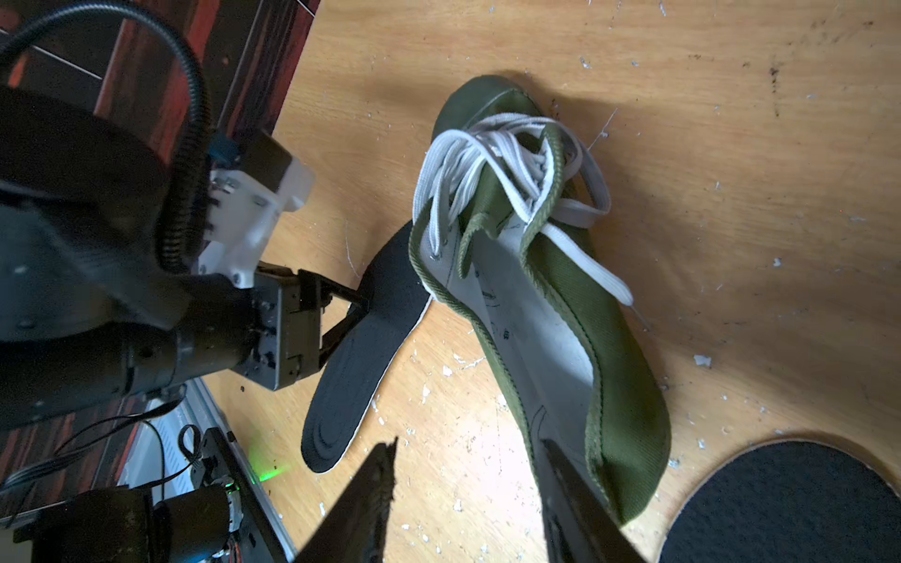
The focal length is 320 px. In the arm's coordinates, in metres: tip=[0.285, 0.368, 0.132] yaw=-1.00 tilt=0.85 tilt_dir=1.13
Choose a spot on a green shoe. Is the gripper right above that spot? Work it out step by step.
Green shoe: at (467, 262)
Going straight down, the gripper lands at: (557, 407)
Gap right in the picture ≈ -0.027 m
Gap up in the picture ≈ 0.074 m
Picture right, in the arm's axes = (cos(yaw), sin(yaw)) = (cos(-1.00), sin(-1.00)) = (0.540, -0.841)
Picture up, in the arm's axes = (-sin(yaw), cos(yaw)) = (0.841, 0.540)
Move = gap right * picture right + gap up * picture up = -0.027 * (0.540, -0.841) + 0.074 * (0.841, 0.540) = (0.048, 0.063) m
Target = tip + move = (0.285, 0.368) + (0.048, 0.063) = (0.333, 0.431) m
Distance to move = sqrt(0.048^2 + 0.063^2) = 0.079 m
Lined up (within 0.02 m)? 0.079 >= 0.02, so no
